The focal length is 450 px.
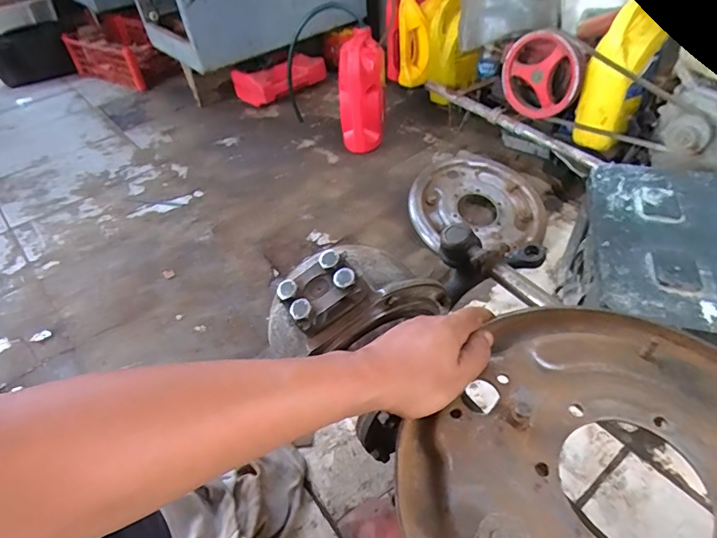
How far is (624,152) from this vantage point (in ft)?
3.192

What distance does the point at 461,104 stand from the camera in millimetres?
1116

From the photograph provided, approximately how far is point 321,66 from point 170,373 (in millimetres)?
1272

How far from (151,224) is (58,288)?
0.756 feet

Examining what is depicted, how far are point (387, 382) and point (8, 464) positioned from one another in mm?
204

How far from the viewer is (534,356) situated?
36.7 centimetres

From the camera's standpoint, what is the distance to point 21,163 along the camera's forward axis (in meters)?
1.187

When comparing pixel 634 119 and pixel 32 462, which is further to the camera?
pixel 634 119

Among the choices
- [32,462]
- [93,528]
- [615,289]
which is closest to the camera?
[32,462]

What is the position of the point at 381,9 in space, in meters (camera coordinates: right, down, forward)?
(0.068, -0.762, 1.339)

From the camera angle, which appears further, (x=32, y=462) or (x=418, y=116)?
(x=418, y=116)

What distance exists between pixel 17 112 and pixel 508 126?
1287mm

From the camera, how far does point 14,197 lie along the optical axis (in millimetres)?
1070

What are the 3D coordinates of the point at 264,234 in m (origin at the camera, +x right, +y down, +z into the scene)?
(-0.215, -0.080, 1.043)

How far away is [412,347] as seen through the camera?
33.6 centimetres

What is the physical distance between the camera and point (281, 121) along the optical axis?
131.2 centimetres

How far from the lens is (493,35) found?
1007 millimetres

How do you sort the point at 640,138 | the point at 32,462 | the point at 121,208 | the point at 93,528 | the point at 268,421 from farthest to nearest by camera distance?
the point at 121,208
the point at 640,138
the point at 268,421
the point at 93,528
the point at 32,462

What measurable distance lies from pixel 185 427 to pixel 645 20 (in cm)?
101.9

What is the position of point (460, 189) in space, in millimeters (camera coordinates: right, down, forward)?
(224, -174, 1001)

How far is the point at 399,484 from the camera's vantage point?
1.016 ft

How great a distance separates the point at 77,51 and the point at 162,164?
434 mm

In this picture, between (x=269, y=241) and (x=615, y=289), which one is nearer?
(x=615, y=289)
